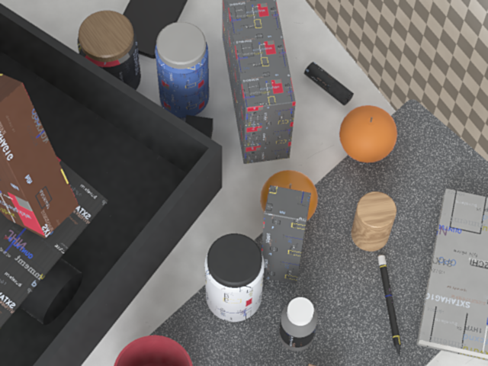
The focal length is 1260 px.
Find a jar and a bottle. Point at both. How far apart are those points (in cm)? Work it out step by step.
Jar: pixel (182, 69), depth: about 155.1 cm
Bottle: pixel (298, 324), depth: about 146.0 cm
Gap in the image plane: about 33.2 cm
Depth gap = 155.1 - 146.0 = 9.1 cm
Distance = sqrt(gap in the image plane^2 + depth gap^2) = sqrt(33.2^2 + 9.1^2) = 34.4 cm
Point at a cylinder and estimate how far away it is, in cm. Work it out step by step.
Location: (373, 221)
Edge pixels: (354, 216), (392, 226)
Apparent size = sqrt((392 - 354)^2 + (226 - 216)^2) = 39 px
Actual size: about 4.7 cm
Depth = focal length * actual size / apparent size = 1260 * 4.7 / 39 = 151.8 cm
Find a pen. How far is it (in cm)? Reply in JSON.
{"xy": [390, 303], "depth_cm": 155.1}
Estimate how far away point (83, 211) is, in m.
1.45
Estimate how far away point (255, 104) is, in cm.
150.0
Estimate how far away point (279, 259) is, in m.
1.50
